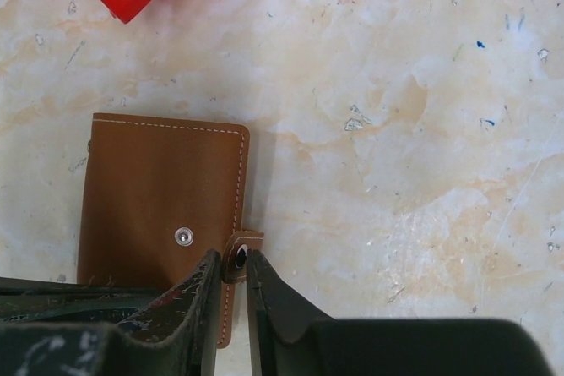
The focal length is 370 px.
How far to go forward till I'm level with the brown card holder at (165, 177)? Answer in cm. Digits only. Answer: 3.6
Along the viewing direction, how far away is the metal snap at (182, 236)? Answer in cm. Digits only. Answer: 16.6
Tell me which way, left or right, the TCP should go for the brown card holder. Answer: left
aligned with the metal snap at (182, 236) within 4 cm? Answer: Yes
